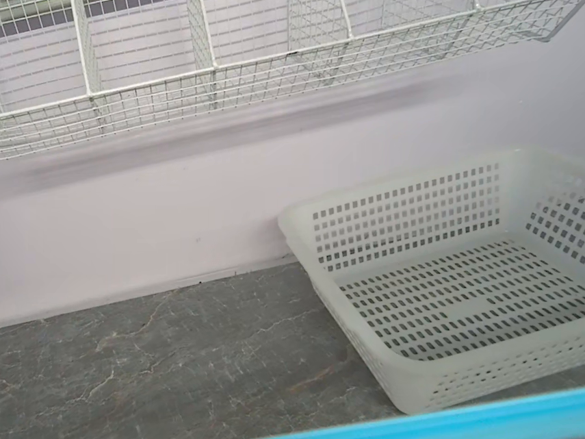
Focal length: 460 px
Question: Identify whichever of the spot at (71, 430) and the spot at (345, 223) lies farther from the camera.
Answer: the spot at (345, 223)

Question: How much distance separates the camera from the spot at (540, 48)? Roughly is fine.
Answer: 69 centimeters

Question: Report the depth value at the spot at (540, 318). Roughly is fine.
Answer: 58 centimeters

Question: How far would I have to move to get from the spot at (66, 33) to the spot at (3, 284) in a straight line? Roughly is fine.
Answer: 34 centimeters

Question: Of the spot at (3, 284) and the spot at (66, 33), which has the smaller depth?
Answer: the spot at (66, 33)

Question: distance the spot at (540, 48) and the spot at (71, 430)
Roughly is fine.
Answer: 71 centimeters

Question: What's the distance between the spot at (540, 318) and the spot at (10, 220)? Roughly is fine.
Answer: 62 centimeters

